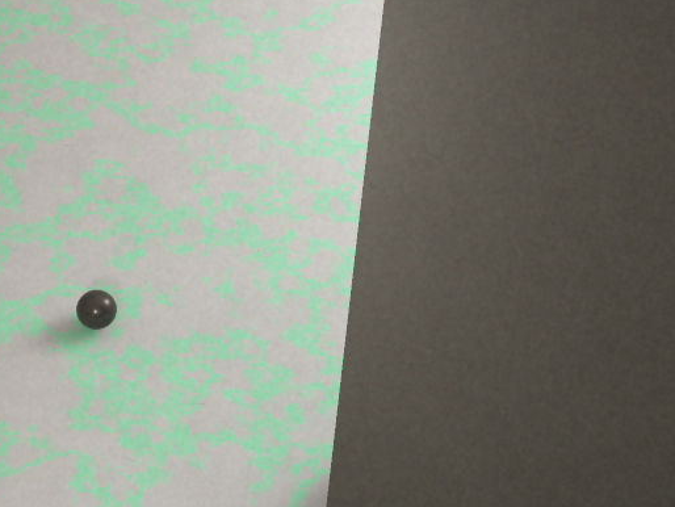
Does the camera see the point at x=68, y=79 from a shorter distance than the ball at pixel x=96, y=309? no
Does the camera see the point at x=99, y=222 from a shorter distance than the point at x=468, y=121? no
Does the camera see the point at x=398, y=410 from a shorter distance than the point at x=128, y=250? yes
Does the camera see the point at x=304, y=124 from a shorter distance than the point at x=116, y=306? no
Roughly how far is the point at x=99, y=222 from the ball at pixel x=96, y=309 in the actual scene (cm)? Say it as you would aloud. nineteen centimetres
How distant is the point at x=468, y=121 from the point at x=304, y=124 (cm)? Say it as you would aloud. one hundred five centimetres
